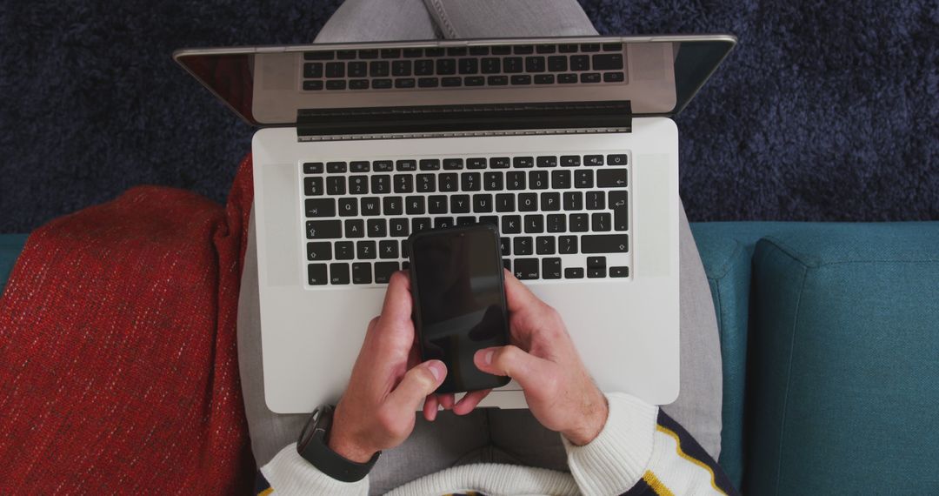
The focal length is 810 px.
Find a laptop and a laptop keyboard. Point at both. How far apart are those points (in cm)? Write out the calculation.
Laptop: pixel (467, 170), depth ~ 65.1 cm
Laptop keyboard: pixel (464, 193), depth ~ 65.3 cm
Difference in the image plane ~ 1.9 cm
Depth difference = 65.3 - 65.1 = 0.2 cm
Total distance = sqrt(difference in the image plane**2 + depth difference**2) = sqrt(1.9**2 + 0.2**2) = 1.9 cm
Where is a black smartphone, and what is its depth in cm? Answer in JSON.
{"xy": [458, 300], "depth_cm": 62.7}
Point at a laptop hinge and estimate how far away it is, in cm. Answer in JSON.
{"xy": [462, 120], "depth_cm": 64.4}
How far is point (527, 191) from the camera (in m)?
0.651
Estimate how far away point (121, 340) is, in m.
0.718
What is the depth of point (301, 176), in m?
0.653
